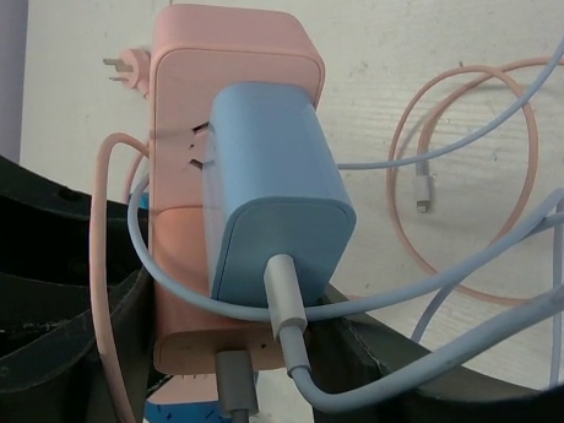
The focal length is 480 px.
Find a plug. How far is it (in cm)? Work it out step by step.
Pixel: (133, 68)
Opposite edges: (126, 49), (126, 87)
Apparent span = 87 - 49 = 38 px
True span ≈ 3.4 cm
Distance = focal length × true span / apparent span = 480 × 3.4 / 38 = 42.9 cm
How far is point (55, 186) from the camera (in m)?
0.19
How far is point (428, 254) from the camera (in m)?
0.27
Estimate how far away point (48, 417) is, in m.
0.06
